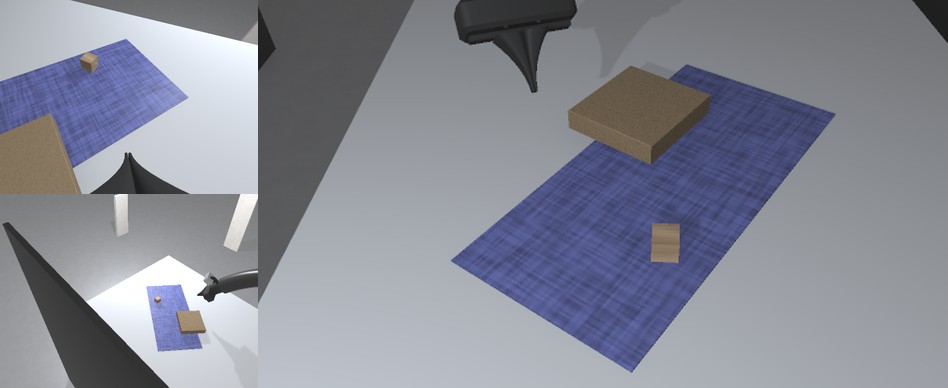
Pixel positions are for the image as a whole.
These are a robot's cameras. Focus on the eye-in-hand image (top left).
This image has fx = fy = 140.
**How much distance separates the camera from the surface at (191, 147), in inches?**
8.4 in

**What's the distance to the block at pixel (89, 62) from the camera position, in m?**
0.249 m

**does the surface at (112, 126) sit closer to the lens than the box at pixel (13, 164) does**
nope

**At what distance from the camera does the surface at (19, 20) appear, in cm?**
34.3 cm

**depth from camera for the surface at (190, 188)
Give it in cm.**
18.3 cm

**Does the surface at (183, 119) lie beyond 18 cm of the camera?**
yep

